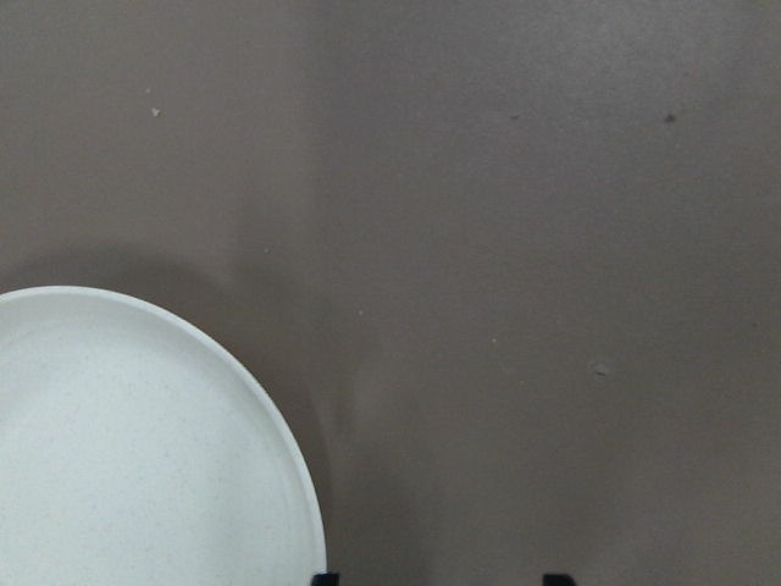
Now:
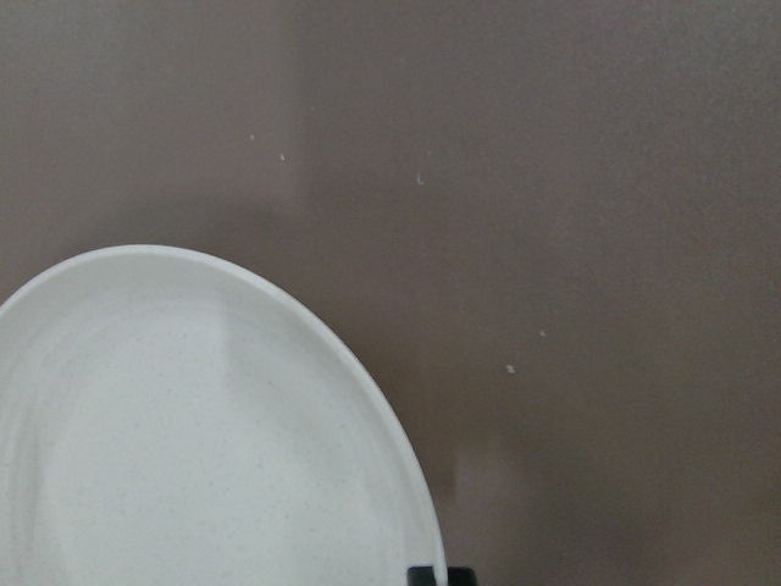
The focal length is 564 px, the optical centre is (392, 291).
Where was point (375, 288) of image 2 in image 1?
out of view
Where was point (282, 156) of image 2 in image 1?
out of view
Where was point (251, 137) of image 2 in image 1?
out of view
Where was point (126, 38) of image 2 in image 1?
out of view
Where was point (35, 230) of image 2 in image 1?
out of view
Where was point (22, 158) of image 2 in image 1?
out of view
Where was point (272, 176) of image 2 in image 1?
out of view
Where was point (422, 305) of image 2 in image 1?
out of view
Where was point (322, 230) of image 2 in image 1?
out of view
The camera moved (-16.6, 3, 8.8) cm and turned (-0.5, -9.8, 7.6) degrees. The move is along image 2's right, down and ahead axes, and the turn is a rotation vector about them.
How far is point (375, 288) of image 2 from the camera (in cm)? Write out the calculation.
Same point in image 1: out of view, so can't triangulate
Estimated depth ≈ 19.5 cm
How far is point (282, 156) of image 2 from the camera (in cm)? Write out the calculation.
Same point in image 1: out of view, so can't triangulate
Estimated depth ≈ 20.4 cm
